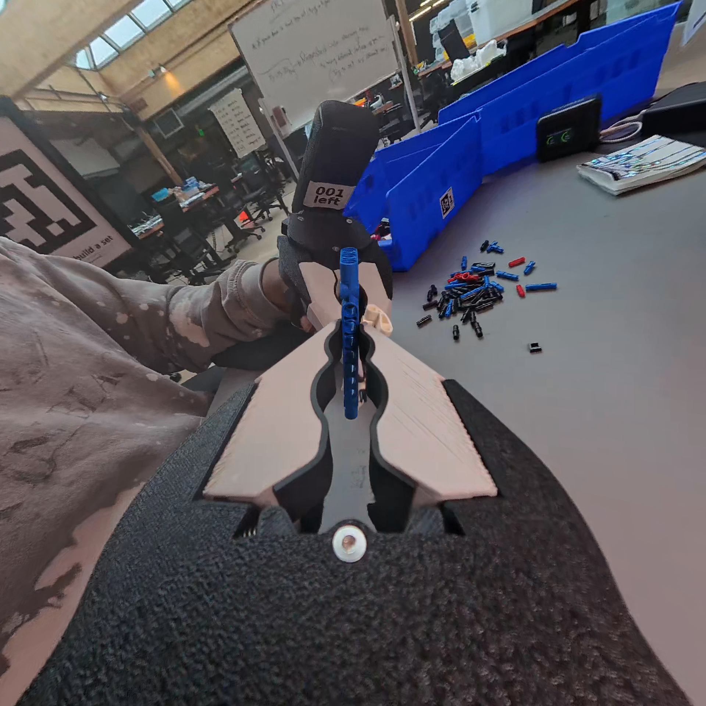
(1) The spot at (638,616) and the spot at (166,232): which one is nearer to the camera?
Solution: The spot at (638,616)
(2) how far away is the spot at (214,198) from the camera in this shot
Write numbers in words.
Solution: Four thousand two hundred thirteen millimetres
(3) is the spot at (280,471) more distant from the lens than the spot at (606,359)
Write 1 for yes and 0 for no.
Solution: 0
